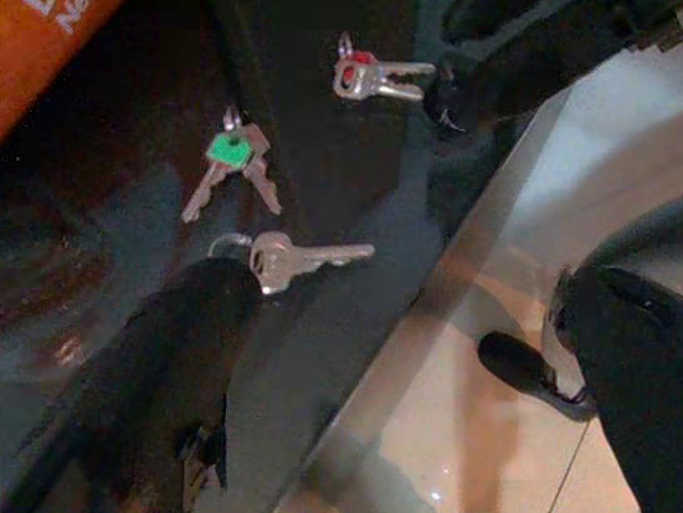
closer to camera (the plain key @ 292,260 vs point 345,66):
the plain key @ 292,260
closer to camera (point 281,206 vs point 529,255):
point 281,206
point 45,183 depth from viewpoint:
10.2 in
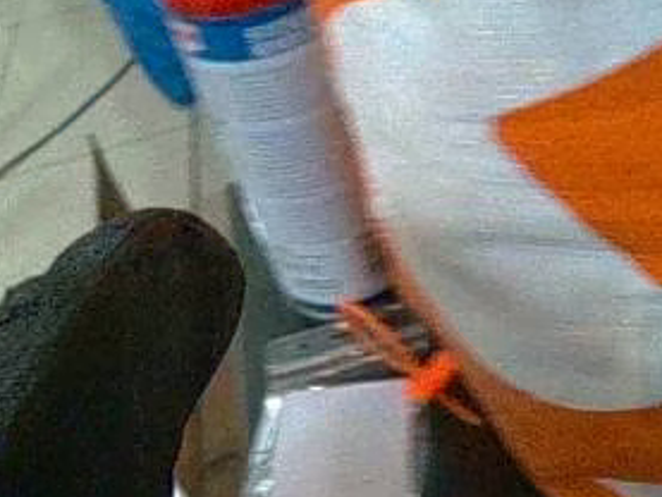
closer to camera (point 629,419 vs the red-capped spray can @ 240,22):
point 629,419
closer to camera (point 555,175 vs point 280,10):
point 555,175
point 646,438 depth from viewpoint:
9.9 in
